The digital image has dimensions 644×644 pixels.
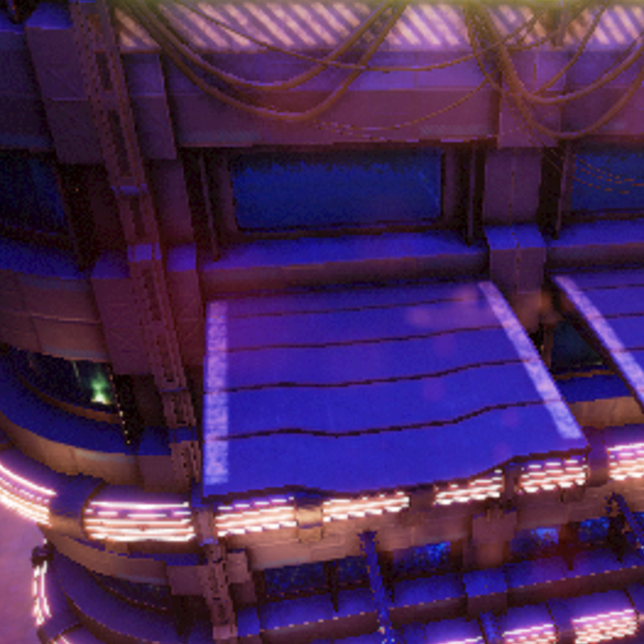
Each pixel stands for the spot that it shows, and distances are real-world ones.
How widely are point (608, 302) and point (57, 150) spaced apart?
727 cm

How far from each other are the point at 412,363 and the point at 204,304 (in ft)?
11.4

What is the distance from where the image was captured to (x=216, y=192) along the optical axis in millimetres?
11454

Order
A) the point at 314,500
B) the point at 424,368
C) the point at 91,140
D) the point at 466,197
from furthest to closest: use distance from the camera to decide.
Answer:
1. the point at 314,500
2. the point at 466,197
3. the point at 91,140
4. the point at 424,368

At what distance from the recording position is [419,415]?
28.7ft

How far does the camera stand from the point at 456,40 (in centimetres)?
987

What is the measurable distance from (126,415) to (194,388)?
108 cm

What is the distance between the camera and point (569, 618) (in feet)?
50.1

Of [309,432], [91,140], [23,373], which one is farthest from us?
[23,373]

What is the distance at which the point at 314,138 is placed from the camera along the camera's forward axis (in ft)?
34.9

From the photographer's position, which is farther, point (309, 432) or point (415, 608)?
point (415, 608)

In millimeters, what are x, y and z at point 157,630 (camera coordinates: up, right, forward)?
(-5989, -3042, 15429)

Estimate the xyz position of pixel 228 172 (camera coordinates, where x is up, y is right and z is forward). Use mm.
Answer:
(1951, -1129, 11324)

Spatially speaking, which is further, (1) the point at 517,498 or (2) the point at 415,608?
(2) the point at 415,608

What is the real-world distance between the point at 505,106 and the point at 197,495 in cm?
736

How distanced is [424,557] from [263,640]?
3.56m

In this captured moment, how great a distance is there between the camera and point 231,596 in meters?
14.6

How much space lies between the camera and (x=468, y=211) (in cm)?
1143

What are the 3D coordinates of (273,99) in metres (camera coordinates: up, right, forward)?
(2.70, -0.49, 10.36)

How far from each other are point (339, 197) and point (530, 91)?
3098 mm

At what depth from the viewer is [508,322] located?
408 inches

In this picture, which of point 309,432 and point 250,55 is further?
point 250,55

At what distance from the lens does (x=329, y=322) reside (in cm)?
1061
